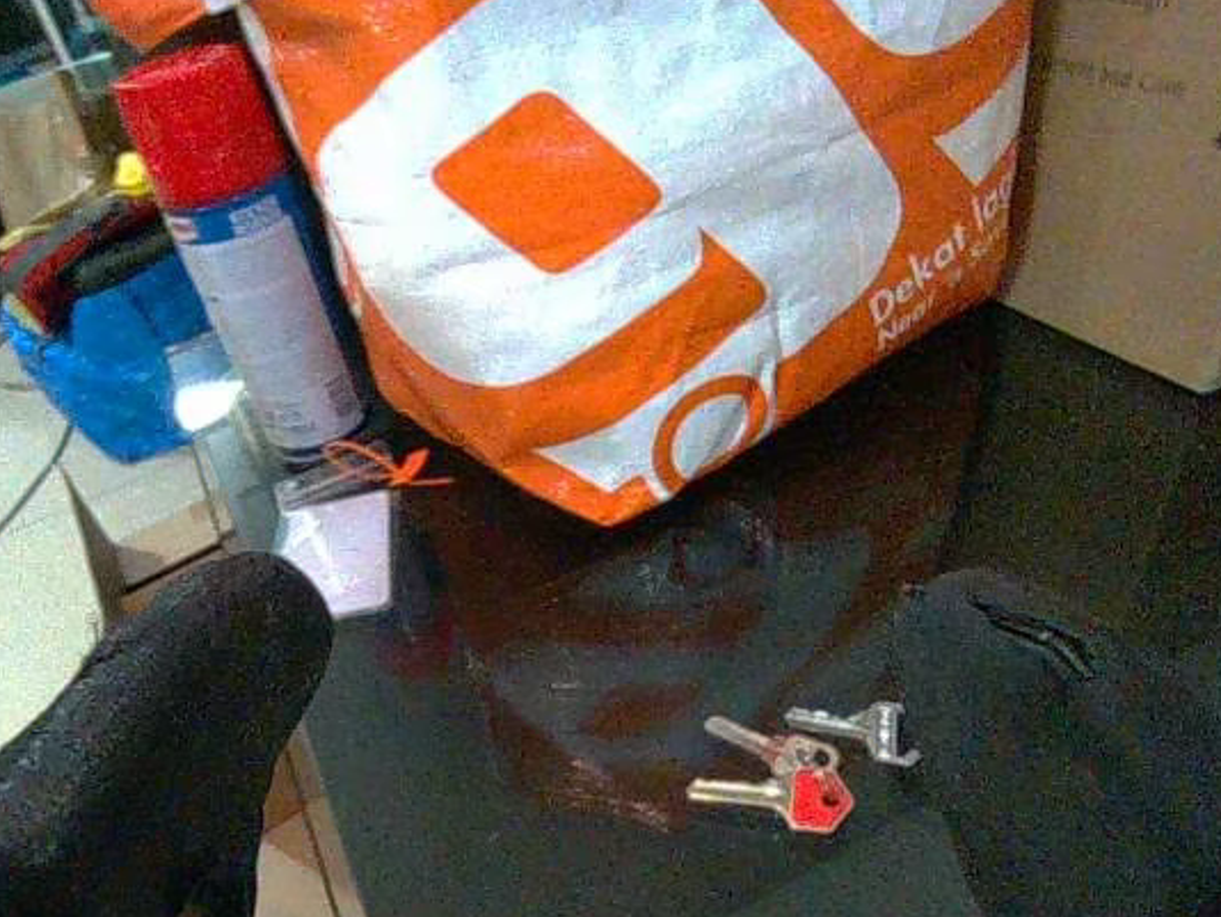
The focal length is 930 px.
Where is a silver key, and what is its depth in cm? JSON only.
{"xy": [787, 753], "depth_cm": 30.6}
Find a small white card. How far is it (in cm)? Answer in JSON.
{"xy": [334, 543], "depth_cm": 43.2}
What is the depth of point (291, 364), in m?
0.448
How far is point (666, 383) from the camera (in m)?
0.363
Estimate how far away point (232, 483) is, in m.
0.494
